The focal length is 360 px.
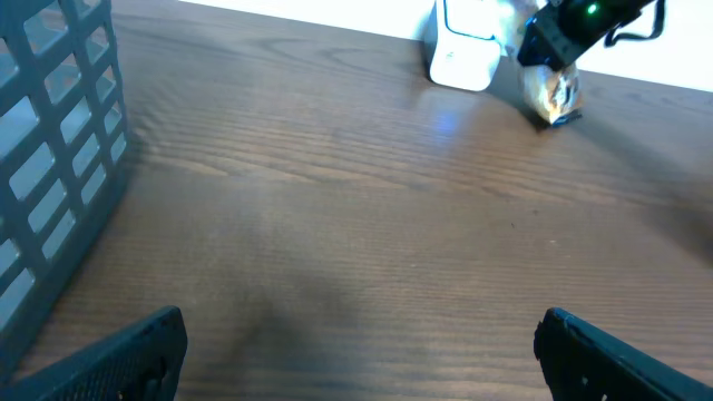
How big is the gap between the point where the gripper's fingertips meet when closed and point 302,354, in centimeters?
14.1

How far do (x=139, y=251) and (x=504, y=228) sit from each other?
0.294 metres

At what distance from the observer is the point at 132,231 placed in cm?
24.9

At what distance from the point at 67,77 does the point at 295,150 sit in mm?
180

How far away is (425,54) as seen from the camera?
551 mm

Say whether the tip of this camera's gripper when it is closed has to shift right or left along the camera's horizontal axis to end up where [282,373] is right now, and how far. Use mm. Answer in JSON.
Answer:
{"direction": "left", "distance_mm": 43}

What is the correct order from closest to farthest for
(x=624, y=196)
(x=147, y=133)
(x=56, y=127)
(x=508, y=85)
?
1. (x=56, y=127)
2. (x=147, y=133)
3. (x=624, y=196)
4. (x=508, y=85)

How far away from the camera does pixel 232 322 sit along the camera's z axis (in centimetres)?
22.2

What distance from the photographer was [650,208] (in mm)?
404

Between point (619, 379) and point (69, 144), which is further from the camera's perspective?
point (69, 144)

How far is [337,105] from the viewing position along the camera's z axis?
1.332ft

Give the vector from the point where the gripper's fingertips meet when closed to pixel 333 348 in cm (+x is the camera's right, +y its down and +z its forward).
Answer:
(-1.4, 5.8, 13.0)

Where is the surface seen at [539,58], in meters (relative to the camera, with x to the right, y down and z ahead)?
(0.212, -0.167, 0.419)

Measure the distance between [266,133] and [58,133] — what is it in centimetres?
18.6

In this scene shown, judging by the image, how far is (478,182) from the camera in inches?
14.54

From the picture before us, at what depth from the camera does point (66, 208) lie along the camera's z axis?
7.52 inches

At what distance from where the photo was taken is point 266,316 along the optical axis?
0.751 ft

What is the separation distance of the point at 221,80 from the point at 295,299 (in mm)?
269

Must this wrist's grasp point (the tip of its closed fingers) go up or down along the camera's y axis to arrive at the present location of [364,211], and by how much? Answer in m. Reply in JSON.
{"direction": "up", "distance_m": 0.026}

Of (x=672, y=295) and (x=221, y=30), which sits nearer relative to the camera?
(x=672, y=295)

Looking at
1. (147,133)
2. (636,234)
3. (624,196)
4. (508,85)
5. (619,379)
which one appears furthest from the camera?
(508,85)

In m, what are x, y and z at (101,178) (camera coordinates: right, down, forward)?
(-0.162, -0.014, 0.227)

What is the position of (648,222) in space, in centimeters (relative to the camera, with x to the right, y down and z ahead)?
(31.3, 2.2, 38.6)

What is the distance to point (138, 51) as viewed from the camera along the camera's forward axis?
39.5cm

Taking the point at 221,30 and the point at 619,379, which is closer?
the point at 619,379

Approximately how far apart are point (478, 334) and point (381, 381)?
0.080 metres

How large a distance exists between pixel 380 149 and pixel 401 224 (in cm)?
9.7
